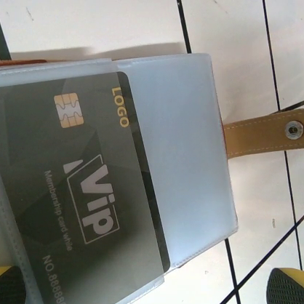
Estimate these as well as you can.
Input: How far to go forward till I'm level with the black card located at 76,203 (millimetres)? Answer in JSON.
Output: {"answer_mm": 14}
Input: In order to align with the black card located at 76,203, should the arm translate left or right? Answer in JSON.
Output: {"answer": "left"}
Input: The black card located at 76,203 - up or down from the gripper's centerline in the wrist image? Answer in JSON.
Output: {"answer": "up"}
